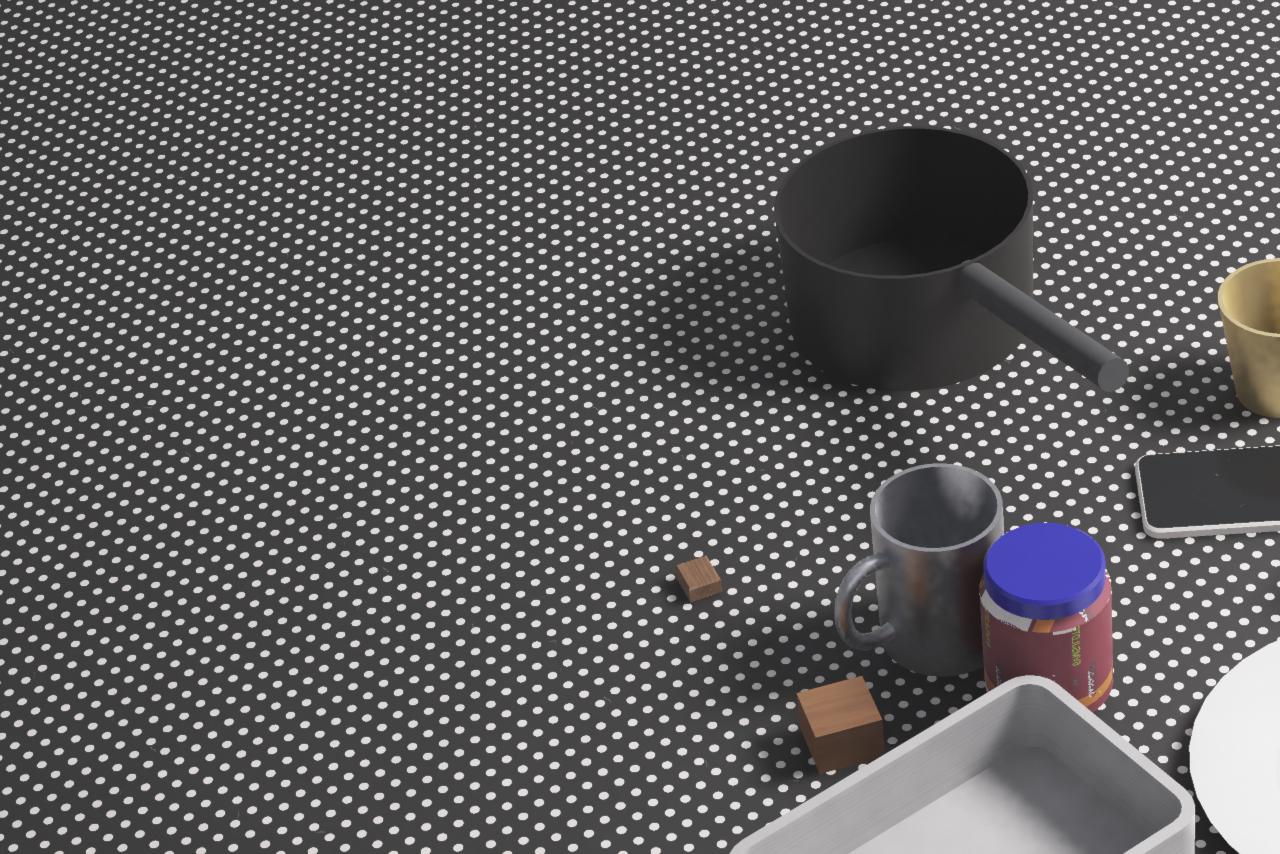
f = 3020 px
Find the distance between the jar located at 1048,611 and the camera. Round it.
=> 1.7 m
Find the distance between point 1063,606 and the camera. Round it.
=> 1.7 m
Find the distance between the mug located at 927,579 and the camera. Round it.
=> 1.7 m
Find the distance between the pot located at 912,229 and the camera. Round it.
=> 2.1 m
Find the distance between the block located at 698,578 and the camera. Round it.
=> 1.8 m
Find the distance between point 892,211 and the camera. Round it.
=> 2.1 m
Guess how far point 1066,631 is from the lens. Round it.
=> 1.7 m
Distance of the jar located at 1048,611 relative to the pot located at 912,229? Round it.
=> 0.5 m
